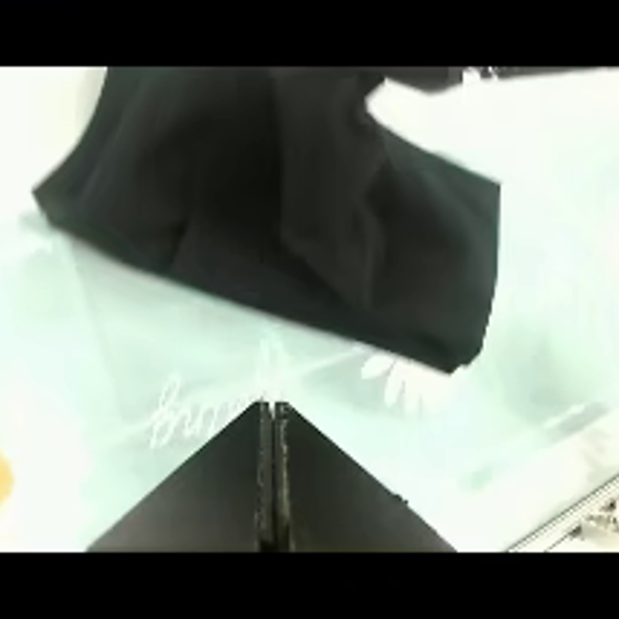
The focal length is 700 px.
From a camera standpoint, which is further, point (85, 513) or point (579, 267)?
point (579, 267)

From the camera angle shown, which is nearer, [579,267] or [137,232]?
[137,232]

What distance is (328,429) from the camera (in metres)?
0.461

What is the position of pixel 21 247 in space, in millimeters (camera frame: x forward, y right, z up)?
(371, -155, 34)

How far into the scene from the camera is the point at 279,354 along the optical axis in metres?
0.449

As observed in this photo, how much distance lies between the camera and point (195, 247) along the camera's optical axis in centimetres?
42.7

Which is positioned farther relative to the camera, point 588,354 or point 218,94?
point 588,354

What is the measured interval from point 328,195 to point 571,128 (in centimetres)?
32.5

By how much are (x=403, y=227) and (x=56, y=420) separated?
27.8 centimetres

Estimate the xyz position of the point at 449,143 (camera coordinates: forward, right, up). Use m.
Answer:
(0.572, 0.114, 0.136)

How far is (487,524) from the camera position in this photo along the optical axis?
0.528 m

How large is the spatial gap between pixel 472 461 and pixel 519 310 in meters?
0.137

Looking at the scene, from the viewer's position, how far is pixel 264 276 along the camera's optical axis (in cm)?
45.0

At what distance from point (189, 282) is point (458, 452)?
0.801ft

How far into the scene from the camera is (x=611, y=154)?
0.699m

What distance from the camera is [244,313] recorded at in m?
0.440

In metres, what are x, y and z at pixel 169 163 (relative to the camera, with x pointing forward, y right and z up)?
(0.418, -0.085, 0.088)

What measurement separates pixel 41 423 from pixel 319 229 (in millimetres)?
216

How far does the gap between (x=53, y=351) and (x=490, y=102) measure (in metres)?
0.428

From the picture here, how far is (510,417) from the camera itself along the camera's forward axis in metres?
0.560

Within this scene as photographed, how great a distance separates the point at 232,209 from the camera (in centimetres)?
44.1
